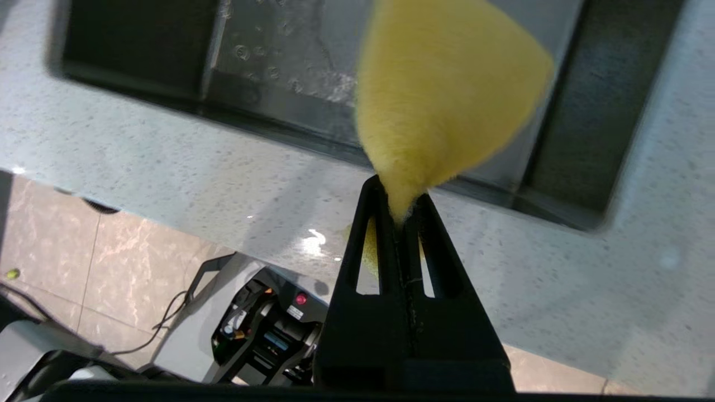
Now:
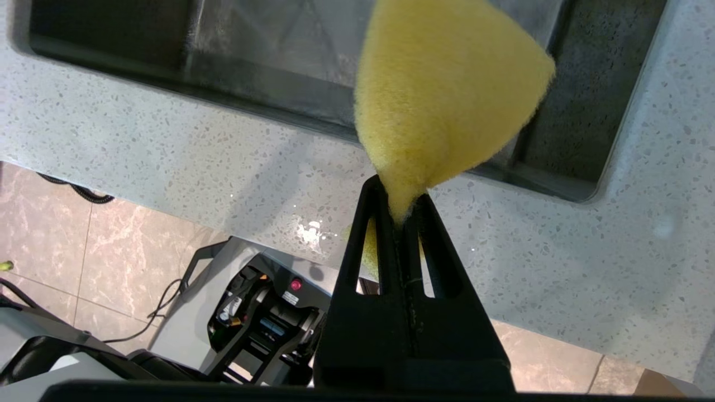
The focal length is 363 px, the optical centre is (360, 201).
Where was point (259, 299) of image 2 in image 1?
[263, 313]
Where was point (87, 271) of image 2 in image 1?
[93, 280]
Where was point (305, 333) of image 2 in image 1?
[308, 347]
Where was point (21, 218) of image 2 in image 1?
[30, 227]
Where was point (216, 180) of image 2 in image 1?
[236, 202]
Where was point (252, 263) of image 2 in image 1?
[258, 276]
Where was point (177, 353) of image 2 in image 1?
[181, 365]
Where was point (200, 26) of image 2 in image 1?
[219, 49]
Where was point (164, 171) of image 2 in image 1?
[186, 192]
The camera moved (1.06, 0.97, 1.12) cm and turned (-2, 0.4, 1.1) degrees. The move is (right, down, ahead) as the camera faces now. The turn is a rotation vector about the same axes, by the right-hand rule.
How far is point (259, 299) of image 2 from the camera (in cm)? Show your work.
Same point in image 1: (263, 313)
Lens distortion: small
With the camera's turn undone = (263, 313) rotated by (2, -0.4, -1.1) degrees = (263, 301)
Disparity in x = 263 - 259 = 4 px, too small to triangulate
Estimated depth ≈ 103.8 cm
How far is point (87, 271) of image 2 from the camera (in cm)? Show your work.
Same point in image 1: (93, 280)
Lens distortion: small
With the camera's turn undone = (93, 280) rotated by (2, -0.4, -1.1) degrees = (92, 272)
Disparity in x = 92 - 87 = 5 px, too small to triangulate
Estimated depth ≈ 139.7 cm
